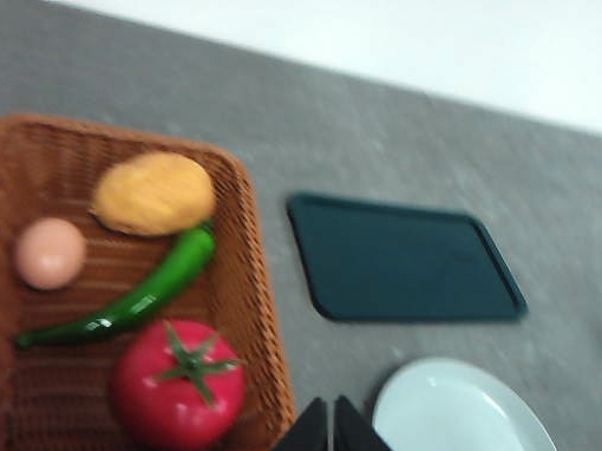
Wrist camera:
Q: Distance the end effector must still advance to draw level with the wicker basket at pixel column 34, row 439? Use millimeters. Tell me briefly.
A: Looks like 167mm.
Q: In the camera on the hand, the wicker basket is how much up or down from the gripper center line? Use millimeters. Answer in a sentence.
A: Offset is 131mm down.
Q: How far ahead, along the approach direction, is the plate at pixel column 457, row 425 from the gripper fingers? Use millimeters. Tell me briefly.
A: 295mm or so.
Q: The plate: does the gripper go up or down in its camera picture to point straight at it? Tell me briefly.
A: Needs to go down.
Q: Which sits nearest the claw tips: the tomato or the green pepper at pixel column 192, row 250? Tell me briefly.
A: Looks like the tomato.
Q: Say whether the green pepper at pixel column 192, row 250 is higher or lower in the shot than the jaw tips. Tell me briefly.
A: In the shot, the green pepper at pixel column 192, row 250 appears higher than the jaw tips.
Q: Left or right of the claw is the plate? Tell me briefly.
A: Hmm, right.
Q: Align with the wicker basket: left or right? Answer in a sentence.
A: The answer is left.
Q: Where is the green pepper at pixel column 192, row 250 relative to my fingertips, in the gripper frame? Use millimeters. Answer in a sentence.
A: Go 110mm left, 52mm down and 298mm forward.
